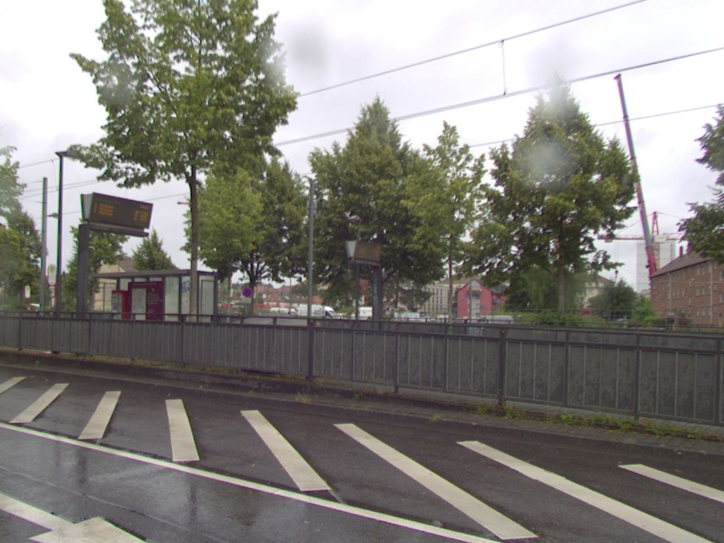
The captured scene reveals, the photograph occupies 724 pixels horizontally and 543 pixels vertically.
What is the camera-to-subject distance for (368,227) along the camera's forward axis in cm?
3438

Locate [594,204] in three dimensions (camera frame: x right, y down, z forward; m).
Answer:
(10.20, -2.88, 30.31)

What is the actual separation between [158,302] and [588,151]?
2043 cm

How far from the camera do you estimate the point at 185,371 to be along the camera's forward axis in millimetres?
10668

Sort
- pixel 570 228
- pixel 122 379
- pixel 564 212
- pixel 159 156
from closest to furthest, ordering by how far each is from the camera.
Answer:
pixel 159 156 → pixel 122 379 → pixel 564 212 → pixel 570 228

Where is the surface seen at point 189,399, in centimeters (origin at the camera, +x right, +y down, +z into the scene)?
(-272, 197, 971)

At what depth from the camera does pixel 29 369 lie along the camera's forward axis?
497 inches

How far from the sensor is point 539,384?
760 cm

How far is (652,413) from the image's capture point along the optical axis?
699cm

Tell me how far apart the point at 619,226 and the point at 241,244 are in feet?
56.8

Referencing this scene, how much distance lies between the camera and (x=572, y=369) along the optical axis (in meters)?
7.46

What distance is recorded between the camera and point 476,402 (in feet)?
26.3

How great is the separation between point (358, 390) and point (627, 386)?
3.26 meters

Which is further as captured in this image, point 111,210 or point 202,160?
point 111,210

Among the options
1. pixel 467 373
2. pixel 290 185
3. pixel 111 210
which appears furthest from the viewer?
pixel 290 185

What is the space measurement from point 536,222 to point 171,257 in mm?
28393

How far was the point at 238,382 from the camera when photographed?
32.4ft

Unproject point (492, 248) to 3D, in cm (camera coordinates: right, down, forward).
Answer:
(624, -108, 3233)

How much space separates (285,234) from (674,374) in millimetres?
34069

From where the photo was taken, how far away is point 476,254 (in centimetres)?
3233

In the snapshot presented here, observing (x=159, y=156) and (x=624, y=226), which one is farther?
(x=624, y=226)

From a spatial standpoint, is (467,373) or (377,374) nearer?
(467,373)

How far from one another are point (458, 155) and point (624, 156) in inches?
467
